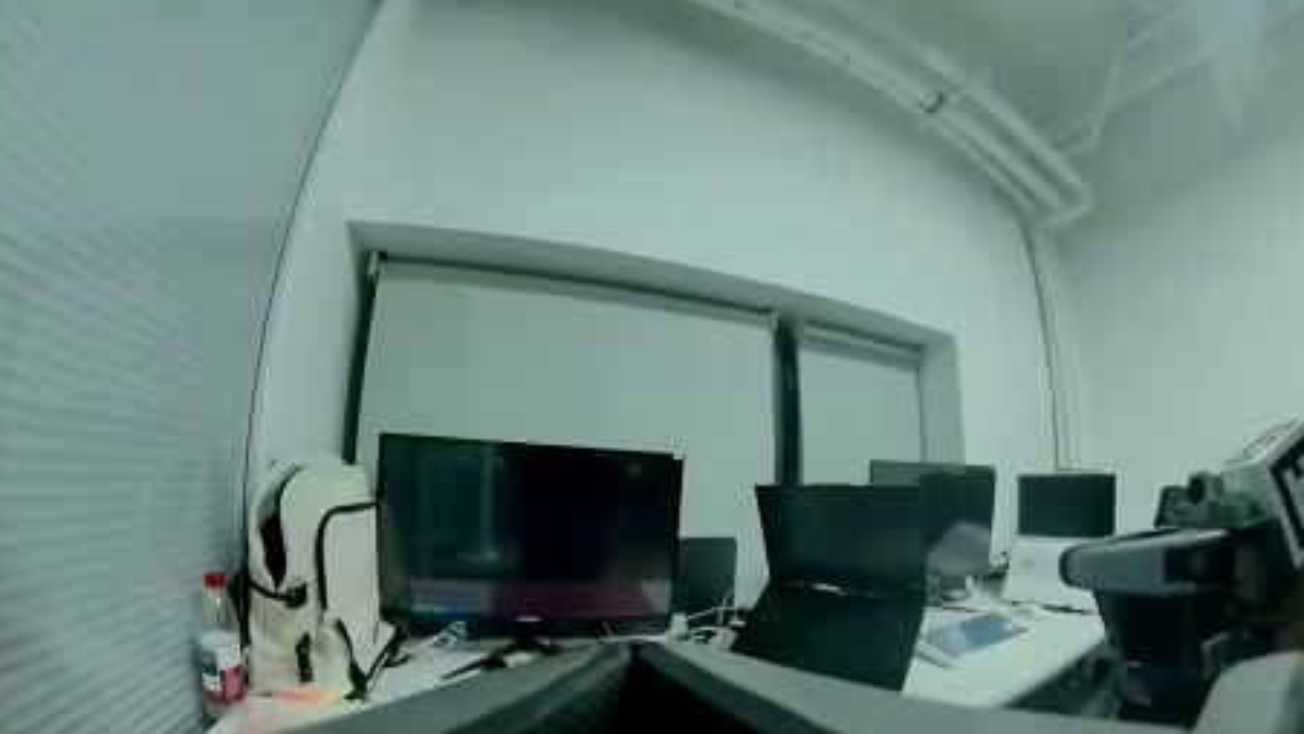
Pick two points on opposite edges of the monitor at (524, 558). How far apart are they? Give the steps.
Real span ≈ 38.1 cm
Opposite edges: (521, 631), (530, 446)
Apparent span = √((530 − 521)² + (631 − 446)²) = 185 px
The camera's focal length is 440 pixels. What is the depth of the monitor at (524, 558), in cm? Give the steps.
Distance from the camera = focal length × real span ÷ apparent span = 440 × 38.1 ÷ 185 = 90.6 cm
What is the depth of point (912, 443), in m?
1.70
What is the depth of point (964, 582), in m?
1.27
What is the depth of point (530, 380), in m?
1.22
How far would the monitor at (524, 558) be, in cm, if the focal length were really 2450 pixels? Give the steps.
Distance from the camera = focal length × real span ÷ apparent span = 2450 × 38.1 ÷ 185 = 504.6 cm
